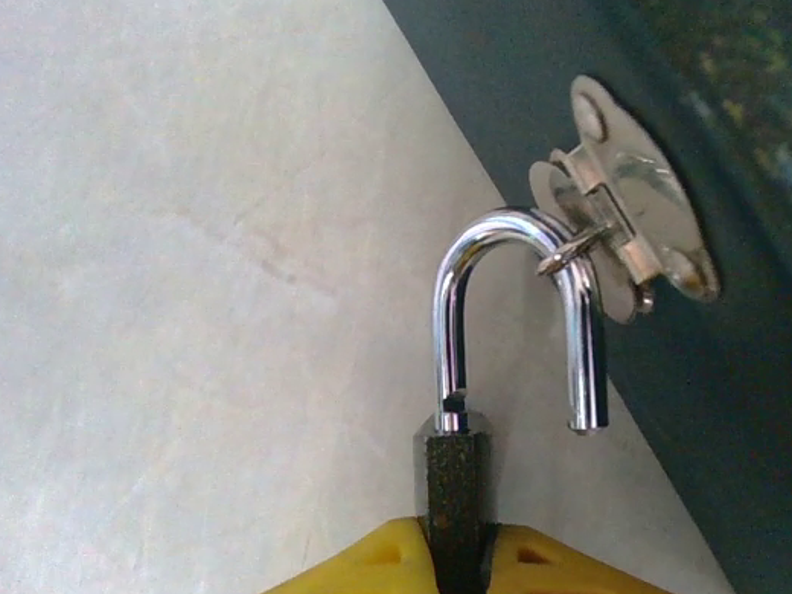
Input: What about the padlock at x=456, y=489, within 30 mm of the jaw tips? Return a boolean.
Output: True
